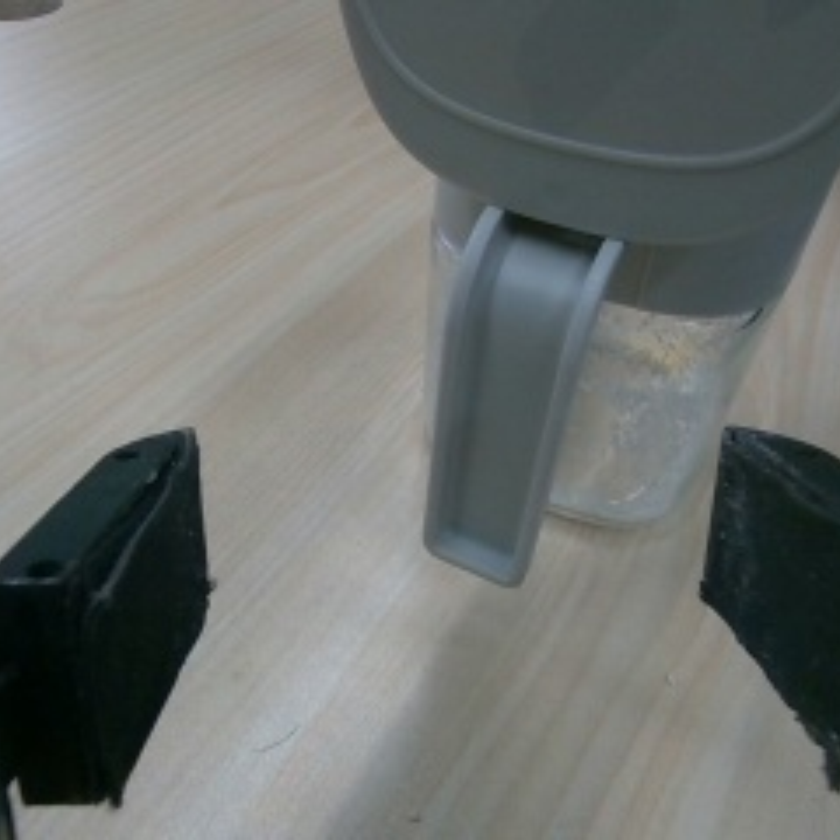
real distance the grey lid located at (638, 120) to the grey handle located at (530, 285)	1 inch.
